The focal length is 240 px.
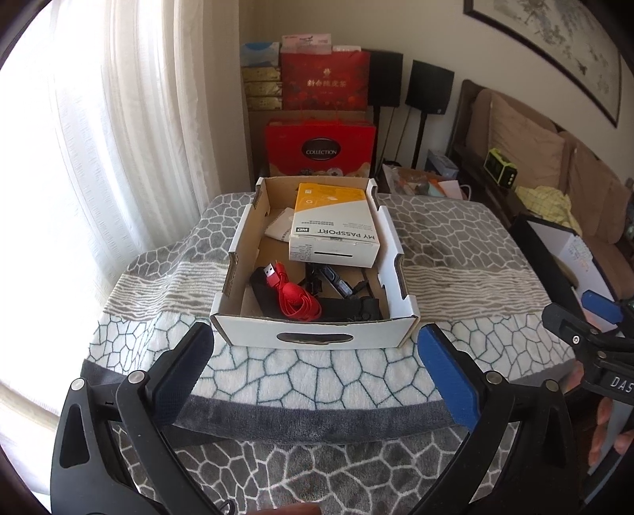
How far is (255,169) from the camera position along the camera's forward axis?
801 mm

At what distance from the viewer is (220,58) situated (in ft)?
1.20

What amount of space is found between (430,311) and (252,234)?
245mm

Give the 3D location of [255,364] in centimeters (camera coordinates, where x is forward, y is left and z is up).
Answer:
(22.4, 5.7, -10.8)

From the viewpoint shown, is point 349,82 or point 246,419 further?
point 349,82

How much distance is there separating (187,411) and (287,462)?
0.11m

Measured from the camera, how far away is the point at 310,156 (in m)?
0.71

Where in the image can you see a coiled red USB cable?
(293, 297)

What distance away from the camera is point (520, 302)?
26.8 cm

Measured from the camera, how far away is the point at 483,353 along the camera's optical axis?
21.9cm

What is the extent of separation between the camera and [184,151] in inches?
14.84

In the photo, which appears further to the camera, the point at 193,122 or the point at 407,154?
the point at 407,154

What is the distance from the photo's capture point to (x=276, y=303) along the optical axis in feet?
0.81

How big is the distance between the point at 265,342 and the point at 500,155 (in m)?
0.88

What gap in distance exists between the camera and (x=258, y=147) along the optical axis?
0.75 m

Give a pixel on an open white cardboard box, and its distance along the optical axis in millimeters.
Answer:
(317, 336), 214 millimeters

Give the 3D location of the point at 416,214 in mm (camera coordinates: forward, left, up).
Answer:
(412, -187, 77)

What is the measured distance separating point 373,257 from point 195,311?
0.22 metres

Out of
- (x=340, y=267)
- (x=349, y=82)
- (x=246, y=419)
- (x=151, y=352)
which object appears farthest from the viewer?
(x=349, y=82)
